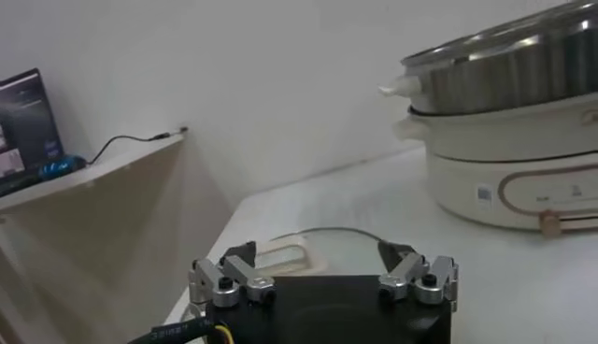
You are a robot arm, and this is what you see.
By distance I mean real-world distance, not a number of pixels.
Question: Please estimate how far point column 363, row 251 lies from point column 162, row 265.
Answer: about 29.1 inches

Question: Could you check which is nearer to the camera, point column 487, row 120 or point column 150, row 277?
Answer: point column 487, row 120

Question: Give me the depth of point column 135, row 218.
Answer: about 34.7 inches

